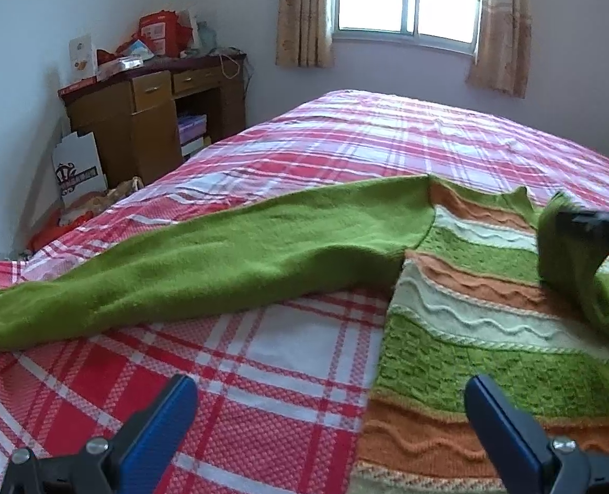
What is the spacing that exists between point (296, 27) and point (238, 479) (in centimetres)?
224.0

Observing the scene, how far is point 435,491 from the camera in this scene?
0.308ft

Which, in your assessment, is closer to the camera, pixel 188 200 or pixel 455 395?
pixel 455 395

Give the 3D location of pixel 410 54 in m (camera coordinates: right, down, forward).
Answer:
(0.650, -1.275, 1.723)

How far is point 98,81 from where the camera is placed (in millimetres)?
1133

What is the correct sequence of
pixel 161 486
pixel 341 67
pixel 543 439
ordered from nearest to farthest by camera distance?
pixel 543 439
pixel 161 486
pixel 341 67

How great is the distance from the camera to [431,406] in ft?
0.418

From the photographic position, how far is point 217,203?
289 mm

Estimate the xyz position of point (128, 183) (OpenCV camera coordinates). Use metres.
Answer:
(-0.818, -0.313, 1.315)

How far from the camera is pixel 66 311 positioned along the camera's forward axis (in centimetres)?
16.1

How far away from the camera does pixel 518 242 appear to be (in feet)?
0.840

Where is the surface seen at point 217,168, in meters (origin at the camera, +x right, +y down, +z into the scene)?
(-0.110, -0.101, 0.389)

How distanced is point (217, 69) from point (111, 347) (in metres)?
2.053

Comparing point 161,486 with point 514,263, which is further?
point 514,263

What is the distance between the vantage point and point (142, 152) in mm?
1360

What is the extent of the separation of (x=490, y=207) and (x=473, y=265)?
0.129 metres

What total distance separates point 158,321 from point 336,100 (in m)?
0.949

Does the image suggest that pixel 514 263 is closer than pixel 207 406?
No

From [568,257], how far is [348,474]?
0.662ft

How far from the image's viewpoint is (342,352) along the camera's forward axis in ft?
0.534

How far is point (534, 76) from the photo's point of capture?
1454mm

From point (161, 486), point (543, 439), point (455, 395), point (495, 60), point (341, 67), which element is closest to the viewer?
point (543, 439)

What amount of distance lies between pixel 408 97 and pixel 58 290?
2163 millimetres
